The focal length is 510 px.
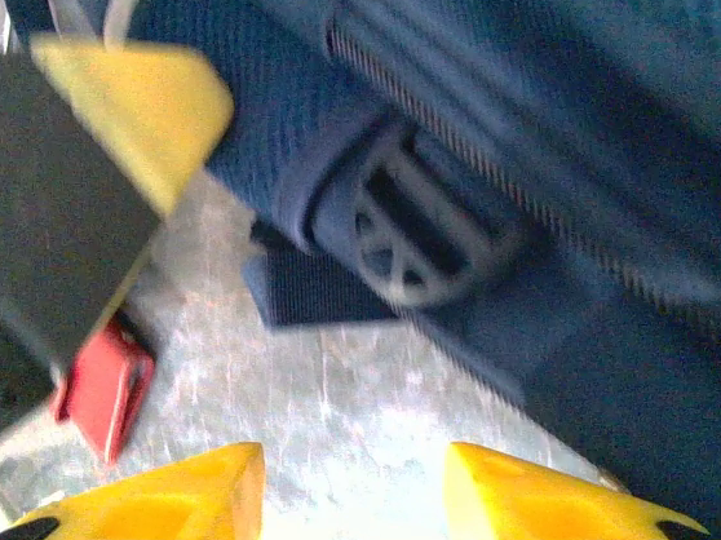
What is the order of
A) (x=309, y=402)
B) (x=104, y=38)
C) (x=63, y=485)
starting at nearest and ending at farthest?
(x=104, y=38) < (x=309, y=402) < (x=63, y=485)

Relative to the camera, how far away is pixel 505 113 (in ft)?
0.238

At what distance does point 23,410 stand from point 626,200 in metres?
0.108

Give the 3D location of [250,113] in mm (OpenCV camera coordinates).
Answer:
(-24, -34, 109)

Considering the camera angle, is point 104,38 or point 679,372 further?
point 104,38

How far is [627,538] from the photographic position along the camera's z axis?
60 millimetres

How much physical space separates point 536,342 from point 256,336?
0.455 feet

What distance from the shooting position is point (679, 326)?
70 mm

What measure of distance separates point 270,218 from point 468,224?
46 millimetres

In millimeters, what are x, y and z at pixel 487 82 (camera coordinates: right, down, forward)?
(18, -27, 73)

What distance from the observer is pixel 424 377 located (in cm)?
16.0

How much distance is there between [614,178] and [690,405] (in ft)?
0.108

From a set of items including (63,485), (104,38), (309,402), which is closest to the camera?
(104,38)

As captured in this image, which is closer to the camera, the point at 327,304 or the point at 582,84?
the point at 582,84

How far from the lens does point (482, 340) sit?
3.35 inches

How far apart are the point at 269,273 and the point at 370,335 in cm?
4.0

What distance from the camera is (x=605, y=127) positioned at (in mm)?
67

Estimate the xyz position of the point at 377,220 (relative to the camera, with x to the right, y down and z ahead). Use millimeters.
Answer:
(3, -9, 91)

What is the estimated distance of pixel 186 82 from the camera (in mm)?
105

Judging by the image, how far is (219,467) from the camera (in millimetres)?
78

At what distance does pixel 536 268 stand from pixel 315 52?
61 millimetres

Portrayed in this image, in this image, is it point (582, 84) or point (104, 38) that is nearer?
point (582, 84)

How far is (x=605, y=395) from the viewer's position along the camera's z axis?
7.5 centimetres
